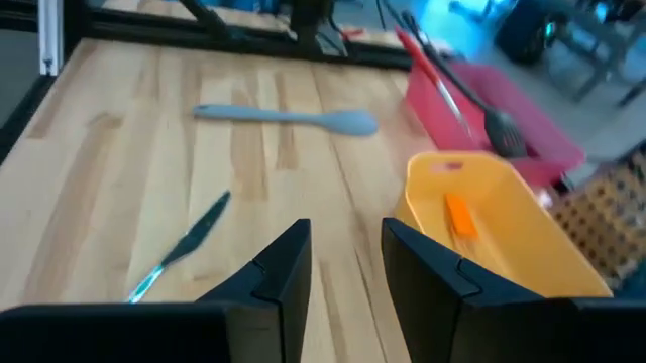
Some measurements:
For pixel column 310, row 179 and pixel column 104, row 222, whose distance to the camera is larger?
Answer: Pixel column 310, row 179.
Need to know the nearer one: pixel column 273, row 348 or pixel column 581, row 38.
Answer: Pixel column 273, row 348.
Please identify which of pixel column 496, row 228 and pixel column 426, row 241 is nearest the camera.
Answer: Pixel column 426, row 241.
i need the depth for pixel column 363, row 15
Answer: 2.990m.
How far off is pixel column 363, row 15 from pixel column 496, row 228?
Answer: 3.027m.
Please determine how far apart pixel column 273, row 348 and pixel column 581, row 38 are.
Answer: 4.109m.
